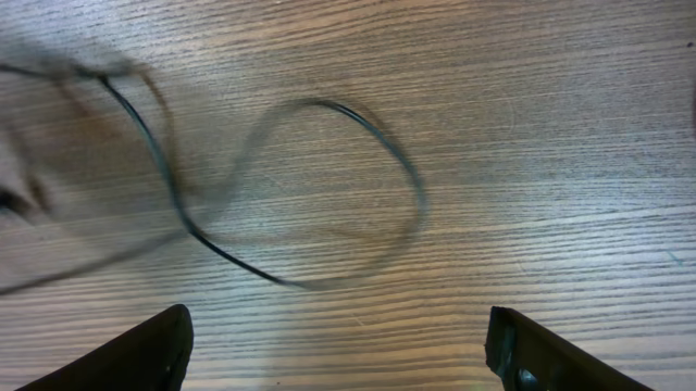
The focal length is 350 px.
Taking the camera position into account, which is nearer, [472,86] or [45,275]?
[472,86]

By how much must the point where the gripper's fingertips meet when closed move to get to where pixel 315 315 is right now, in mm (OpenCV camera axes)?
(-21, 53, 162)

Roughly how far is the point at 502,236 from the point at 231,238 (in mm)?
173

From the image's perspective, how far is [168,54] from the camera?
0.184 m

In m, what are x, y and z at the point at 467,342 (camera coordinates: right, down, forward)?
(0.090, 0.109, 0.259)

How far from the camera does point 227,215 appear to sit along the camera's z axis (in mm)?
224

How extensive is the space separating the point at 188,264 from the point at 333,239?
0.104m

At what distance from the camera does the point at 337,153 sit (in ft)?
0.660

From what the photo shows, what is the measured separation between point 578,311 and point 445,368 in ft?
0.342

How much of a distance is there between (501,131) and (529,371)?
14.1cm

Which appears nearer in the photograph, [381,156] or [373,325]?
[381,156]

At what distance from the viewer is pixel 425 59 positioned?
6.94 inches

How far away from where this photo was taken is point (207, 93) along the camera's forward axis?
0.191 metres

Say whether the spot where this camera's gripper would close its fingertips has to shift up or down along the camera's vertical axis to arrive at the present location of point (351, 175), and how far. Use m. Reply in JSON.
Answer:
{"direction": "up", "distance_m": 0.046}

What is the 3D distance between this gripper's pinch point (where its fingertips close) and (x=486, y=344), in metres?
0.042

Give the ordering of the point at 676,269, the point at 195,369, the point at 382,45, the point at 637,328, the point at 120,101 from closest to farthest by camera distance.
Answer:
1. the point at 382,45
2. the point at 120,101
3. the point at 676,269
4. the point at 637,328
5. the point at 195,369

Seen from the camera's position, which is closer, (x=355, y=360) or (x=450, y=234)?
(x=450, y=234)

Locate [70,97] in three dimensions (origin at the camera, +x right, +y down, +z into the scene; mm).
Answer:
(-155, -55, 197)

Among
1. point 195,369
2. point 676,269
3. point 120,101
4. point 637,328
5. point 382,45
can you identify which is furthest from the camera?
point 195,369

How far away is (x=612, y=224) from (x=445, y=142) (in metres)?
0.115

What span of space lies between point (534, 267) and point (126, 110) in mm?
265

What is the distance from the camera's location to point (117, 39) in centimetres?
18.2

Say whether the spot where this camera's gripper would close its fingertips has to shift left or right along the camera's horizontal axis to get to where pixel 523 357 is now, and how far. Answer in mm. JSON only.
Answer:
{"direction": "right", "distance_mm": 40}

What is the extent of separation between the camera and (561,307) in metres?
0.238

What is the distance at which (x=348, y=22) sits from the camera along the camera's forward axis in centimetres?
17.1

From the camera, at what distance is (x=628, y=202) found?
0.202 metres

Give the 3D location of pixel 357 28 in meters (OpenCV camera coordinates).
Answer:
(0.006, -0.081, 0.172)
